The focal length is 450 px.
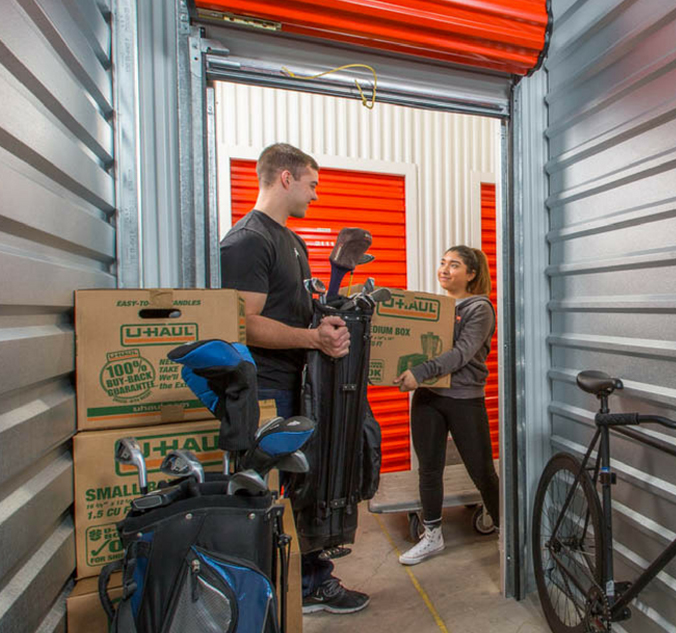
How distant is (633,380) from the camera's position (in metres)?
1.72

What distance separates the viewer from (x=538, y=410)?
217cm

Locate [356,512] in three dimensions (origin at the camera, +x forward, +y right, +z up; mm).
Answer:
(2012, 82, -869)

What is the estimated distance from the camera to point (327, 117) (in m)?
3.52

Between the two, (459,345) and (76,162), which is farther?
(459,345)

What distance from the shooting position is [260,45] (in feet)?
5.68

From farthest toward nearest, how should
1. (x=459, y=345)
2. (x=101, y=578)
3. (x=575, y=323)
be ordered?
(x=459, y=345)
(x=575, y=323)
(x=101, y=578)

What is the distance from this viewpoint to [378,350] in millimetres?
2318

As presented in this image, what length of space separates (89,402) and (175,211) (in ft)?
2.47

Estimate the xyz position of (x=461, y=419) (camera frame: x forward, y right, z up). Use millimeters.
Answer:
(2539, 691, -576)

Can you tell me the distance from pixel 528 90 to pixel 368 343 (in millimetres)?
1396

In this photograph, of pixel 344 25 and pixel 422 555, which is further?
pixel 422 555

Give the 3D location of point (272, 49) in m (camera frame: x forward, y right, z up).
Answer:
(1.75, -0.25, 1.03)

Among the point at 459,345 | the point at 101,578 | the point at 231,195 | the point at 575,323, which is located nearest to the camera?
the point at 101,578

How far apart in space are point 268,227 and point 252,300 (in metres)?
0.36

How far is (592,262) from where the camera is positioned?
189 cm

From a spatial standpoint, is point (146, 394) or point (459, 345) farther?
point (459, 345)

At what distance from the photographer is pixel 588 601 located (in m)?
1.69

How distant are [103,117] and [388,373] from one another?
5.36ft

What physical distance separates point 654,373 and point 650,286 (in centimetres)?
31

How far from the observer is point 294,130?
346cm

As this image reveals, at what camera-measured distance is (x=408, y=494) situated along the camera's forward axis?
2.92 meters

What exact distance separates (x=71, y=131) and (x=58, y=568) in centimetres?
111
